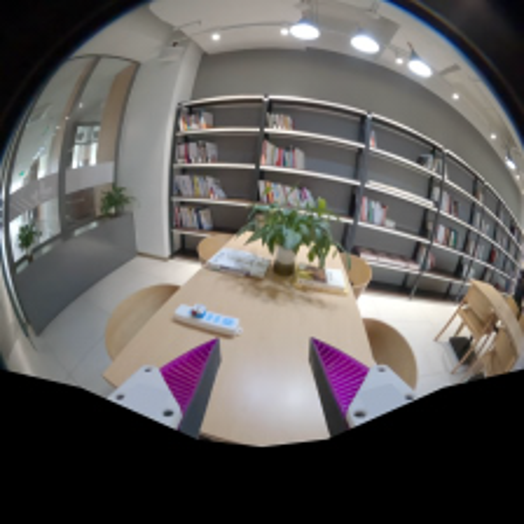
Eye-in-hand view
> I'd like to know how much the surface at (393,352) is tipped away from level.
71 degrees
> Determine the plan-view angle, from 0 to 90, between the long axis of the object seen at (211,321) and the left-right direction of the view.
10 degrees
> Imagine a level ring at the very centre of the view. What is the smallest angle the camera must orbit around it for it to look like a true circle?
64 degrees
